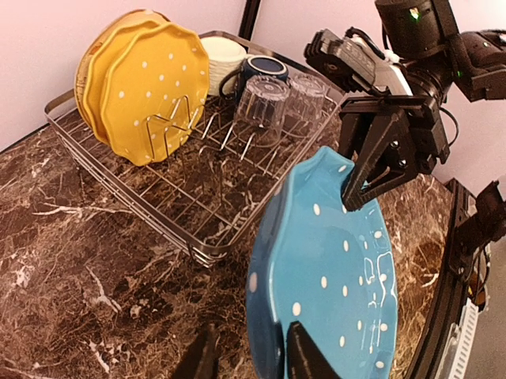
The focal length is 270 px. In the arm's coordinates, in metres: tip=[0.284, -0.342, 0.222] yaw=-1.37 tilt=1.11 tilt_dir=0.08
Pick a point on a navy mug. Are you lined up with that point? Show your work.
Navy mug: at (257, 65)
Where the gripper would land if it went straight down: (253, 334)
Gap right in the image ≈ 0.039 m
Gap up in the image ≈ 0.425 m
Image right, in the arm's axes = (cos(yaw), sin(yaw)) = (cos(-1.37), sin(-1.37)) = (0.199, -0.980)
Image up, in the arm's axes = (-sin(yaw), cos(yaw)) = (0.980, 0.199)
Move = gap right × image right + gap up × image up = 0.039 × (0.199, -0.980) + 0.425 × (0.980, 0.199) = (0.424, 0.046) m
New position = tip + move = (0.284, -0.342) + (0.424, 0.046) = (0.708, -0.296) m
Length of the move = √(0.424² + 0.046²) = 0.426 m
Lined up (within 0.02 m)? 0.426 ≥ 0.02, so no
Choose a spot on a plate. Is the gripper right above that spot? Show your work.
Plate: at (162, 67)
Where the gripper would land if it went straight down: (253, 334)
Gap right in the image ≈ -0.099 m
Gap up in the image ≈ 0.312 m
Image right, in the arm's axes = (cos(yaw), sin(yaw)) = (cos(-1.37), sin(-1.37)) = (0.199, -0.980)
Image up, in the arm's axes = (-sin(yaw), cos(yaw)) = (0.980, 0.199)
Move = gap right × image right + gap up × image up = -0.099 × (0.199, -0.980) + 0.312 × (0.980, 0.199) = (0.286, 0.159) m
New position = tip + move = (0.284, -0.342) + (0.286, 0.159) = (0.570, -0.183) m
Length of the move = √(0.286² + 0.159²) = 0.327 m
Lined up (within 0.02 m)? 0.327 ≥ 0.02, so no
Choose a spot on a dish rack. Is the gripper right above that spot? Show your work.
Dish rack: at (201, 197)
Where the gripper would land if it went straight down: (253, 334)
Gap right in the image ≈ -0.021 m
Gap up in the image ≈ 0.217 m
Image right, in the arm's axes = (cos(yaw), sin(yaw)) = (cos(-1.37), sin(-1.37)) = (0.199, -0.980)
Image up, in the arm's axes = (-sin(yaw), cos(yaw)) = (0.980, 0.199)
Move = gap right × image right + gap up × image up = -0.021 × (0.199, -0.980) + 0.217 × (0.980, 0.199) = (0.208, 0.064) m
New position = tip + move = (0.284, -0.342) + (0.208, 0.064) = (0.492, -0.278) m
Length of the move = √(0.208² + 0.064²) = 0.218 m
Lined up (within 0.02 m)? 0.218 ≥ 0.02, so no
